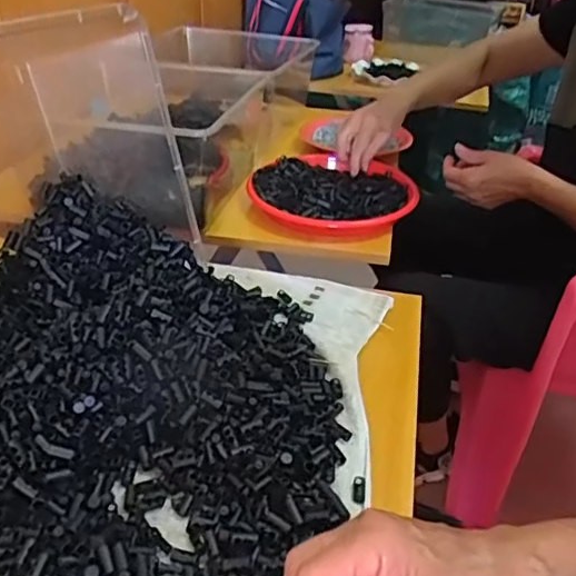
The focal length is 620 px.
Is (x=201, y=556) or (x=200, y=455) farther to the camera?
(x=200, y=455)

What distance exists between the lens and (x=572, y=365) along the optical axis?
0.83m

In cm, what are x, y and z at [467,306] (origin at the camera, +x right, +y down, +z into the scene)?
(24.4, 2.5, 83.3)

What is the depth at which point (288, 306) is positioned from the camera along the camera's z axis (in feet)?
2.15

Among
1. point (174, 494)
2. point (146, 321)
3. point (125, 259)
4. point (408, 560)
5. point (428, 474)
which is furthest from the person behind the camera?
point (428, 474)

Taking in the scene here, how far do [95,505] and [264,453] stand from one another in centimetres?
12.3

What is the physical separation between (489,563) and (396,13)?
1.60 meters

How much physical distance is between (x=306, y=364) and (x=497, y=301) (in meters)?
0.37

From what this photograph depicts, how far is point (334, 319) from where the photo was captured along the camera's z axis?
653 mm

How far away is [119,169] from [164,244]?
30.3 cm

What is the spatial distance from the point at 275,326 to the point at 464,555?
33.4 cm

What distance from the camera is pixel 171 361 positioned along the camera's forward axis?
51.5 cm

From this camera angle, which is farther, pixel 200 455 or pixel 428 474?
pixel 428 474

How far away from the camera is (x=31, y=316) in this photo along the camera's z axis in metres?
0.59

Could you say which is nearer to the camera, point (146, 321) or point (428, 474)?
point (146, 321)

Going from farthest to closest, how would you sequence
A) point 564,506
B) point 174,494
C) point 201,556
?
1. point 564,506
2. point 174,494
3. point 201,556

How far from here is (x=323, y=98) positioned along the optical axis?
4.722ft

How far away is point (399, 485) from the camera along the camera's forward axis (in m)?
0.80

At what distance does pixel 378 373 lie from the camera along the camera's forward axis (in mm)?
772

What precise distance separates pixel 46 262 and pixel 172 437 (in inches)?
9.11

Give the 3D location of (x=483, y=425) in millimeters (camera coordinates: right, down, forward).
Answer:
(324, 228, 1023)

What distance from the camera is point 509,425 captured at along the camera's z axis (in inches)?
37.58

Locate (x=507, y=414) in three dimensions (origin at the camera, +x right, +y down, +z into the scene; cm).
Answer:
(34.2, 19.6, 95.7)
